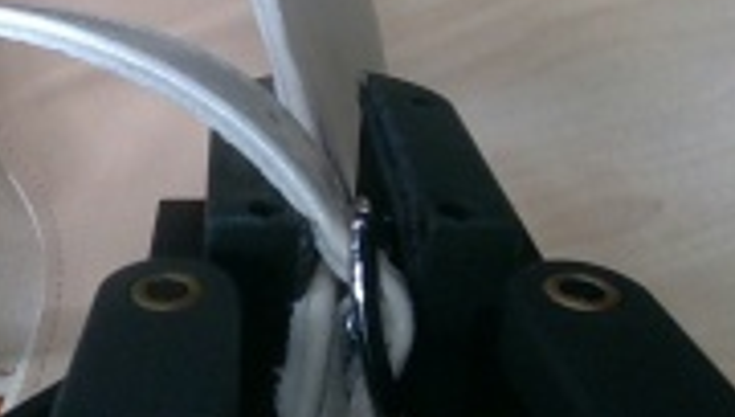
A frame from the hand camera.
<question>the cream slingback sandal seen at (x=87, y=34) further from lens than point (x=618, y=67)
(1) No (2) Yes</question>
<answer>(1) No</answer>
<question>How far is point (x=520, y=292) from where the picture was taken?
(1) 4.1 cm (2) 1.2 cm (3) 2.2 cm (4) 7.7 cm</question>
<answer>(4) 7.7 cm</answer>
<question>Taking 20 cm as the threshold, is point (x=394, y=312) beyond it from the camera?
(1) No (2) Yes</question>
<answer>(1) No</answer>
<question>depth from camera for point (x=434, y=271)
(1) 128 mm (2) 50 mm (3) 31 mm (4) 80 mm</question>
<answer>(4) 80 mm</answer>
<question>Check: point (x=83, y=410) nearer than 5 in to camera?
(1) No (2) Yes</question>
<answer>(2) Yes</answer>
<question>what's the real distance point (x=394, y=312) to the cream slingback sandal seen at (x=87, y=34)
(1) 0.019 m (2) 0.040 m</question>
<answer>(2) 0.040 m</answer>
